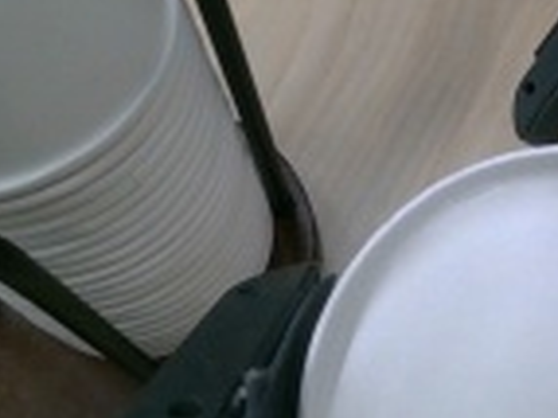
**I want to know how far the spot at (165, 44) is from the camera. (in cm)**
18 cm

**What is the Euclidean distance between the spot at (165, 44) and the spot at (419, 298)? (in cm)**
11 cm

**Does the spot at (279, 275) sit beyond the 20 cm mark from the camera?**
No

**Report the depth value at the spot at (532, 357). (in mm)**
78 mm

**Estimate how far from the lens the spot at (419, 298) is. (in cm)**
8 cm

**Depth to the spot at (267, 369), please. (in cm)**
8 cm

